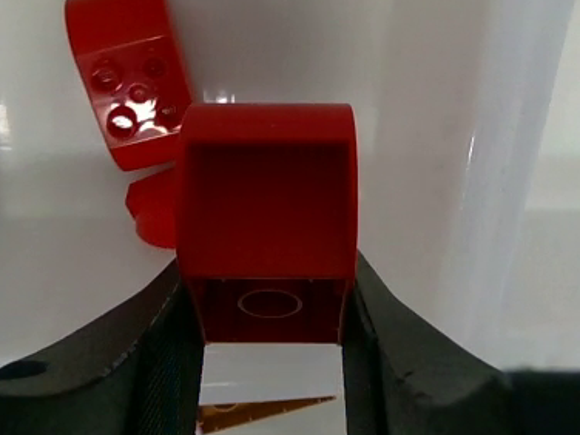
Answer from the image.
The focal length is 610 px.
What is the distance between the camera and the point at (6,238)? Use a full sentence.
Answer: The point at (6,238) has a depth from the camera of 21.9 cm.
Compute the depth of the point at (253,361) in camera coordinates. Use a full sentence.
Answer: The distance between the lens and the point at (253,361) is 18.0 cm.
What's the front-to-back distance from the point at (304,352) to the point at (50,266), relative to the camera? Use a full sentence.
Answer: The extra depth of the point at (50,266) over the point at (304,352) is 2.7 cm.
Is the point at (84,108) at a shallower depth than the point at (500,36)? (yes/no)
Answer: No
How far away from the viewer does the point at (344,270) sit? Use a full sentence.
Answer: Looking through the camera, the point at (344,270) is about 11.4 cm away.
